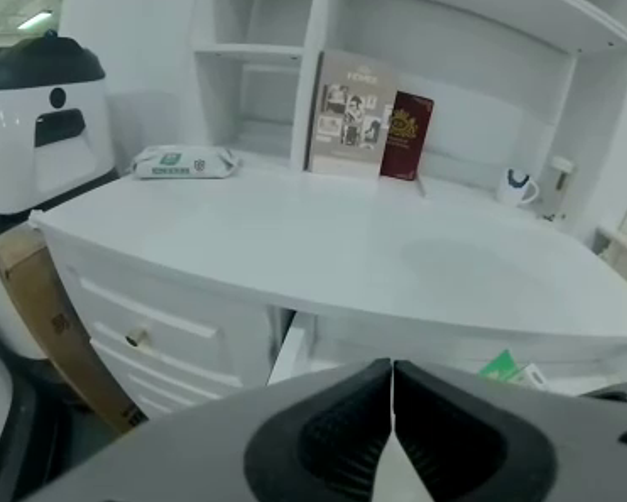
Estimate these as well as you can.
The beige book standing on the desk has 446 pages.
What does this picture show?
It shows a white desk with shelves and an open drawer, seen from just behind a dark gripper.

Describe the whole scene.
A white desk with a curved front edge has a beige book and a dark red book standing against its shelves, with a white packet to the left and a white mug to the right. A drawer under the desktop is open, with something green and white inside, and the black jaws of a gripper are in the foreground. On the left are a white and black machine and a piece of brown cardboard.

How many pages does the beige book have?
The beige book has 446 pages.

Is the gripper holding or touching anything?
No object can be seen held between the gripper's jaws.

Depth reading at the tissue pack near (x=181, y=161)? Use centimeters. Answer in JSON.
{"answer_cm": 44.0}

